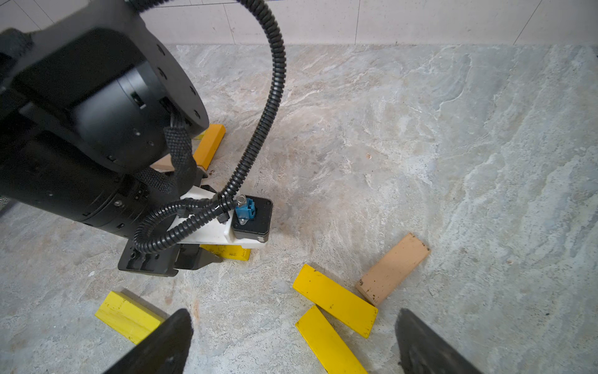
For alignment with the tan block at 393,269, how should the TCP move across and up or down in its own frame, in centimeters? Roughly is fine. Right 11 centimeters / down 8 centimeters
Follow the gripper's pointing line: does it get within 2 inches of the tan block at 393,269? Nope
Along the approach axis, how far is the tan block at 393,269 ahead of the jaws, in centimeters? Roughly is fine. 12 centimeters
